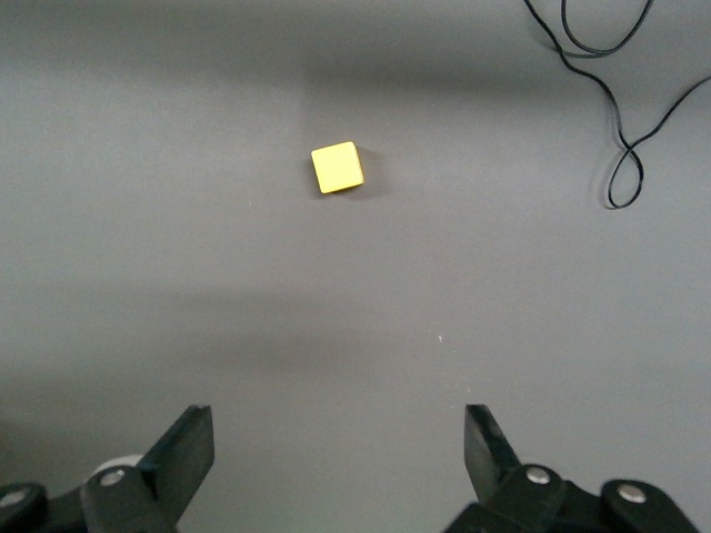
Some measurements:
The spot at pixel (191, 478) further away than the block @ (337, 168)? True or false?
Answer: false
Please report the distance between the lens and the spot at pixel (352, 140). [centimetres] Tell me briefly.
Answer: Depth: 54.2 cm.
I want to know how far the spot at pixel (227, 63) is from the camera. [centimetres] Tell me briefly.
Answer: Around 53.5 cm.
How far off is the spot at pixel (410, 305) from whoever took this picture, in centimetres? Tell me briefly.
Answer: Roughly 57.6 cm from the viewpoint.
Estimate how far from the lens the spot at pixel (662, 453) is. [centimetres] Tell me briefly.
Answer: About 59.2 cm.
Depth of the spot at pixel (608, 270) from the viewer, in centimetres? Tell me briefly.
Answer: About 55.2 cm from the camera.
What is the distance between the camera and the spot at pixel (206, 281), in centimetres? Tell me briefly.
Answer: I'd say 58.7 cm.
